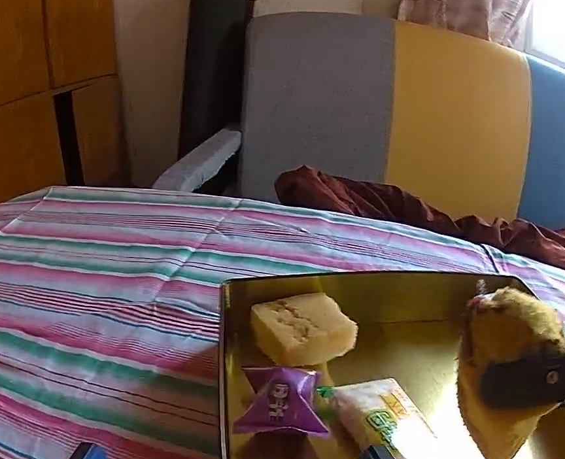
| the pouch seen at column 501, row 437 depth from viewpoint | 15.1 centimeters. |
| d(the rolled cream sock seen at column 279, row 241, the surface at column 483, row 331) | Not found. |
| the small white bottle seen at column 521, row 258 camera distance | Small white bottle not found. |
